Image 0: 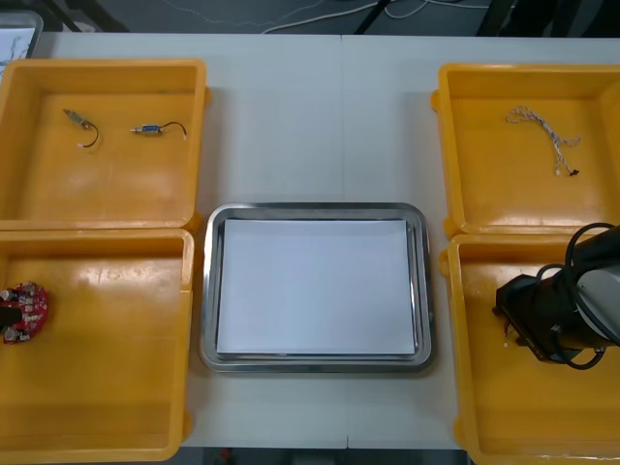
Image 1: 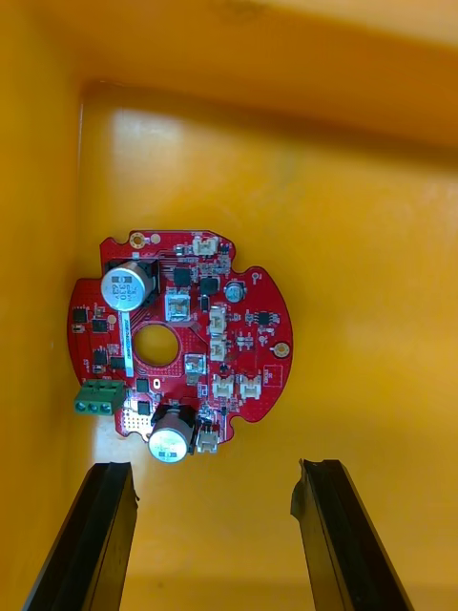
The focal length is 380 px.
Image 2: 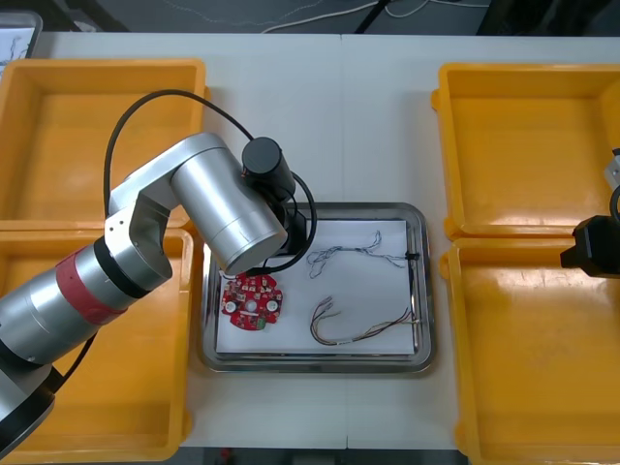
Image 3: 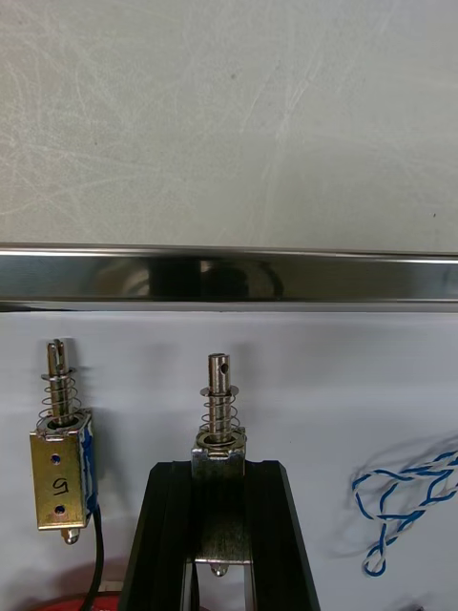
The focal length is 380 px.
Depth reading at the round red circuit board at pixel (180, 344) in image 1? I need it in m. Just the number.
0.149
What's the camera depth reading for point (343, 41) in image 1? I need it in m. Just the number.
0.085
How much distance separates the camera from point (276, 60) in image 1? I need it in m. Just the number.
0.099
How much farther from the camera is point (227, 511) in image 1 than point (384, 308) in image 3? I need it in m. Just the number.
0.066
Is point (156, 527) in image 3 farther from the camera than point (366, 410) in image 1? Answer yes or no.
no
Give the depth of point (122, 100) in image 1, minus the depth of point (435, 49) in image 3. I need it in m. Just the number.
0.029
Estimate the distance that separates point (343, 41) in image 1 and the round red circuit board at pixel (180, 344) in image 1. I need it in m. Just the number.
0.110
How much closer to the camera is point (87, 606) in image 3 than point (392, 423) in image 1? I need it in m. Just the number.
0.065
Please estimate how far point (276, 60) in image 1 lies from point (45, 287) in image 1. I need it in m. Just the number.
0.098
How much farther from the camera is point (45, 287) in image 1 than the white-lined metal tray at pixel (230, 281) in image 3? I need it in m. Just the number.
0.043
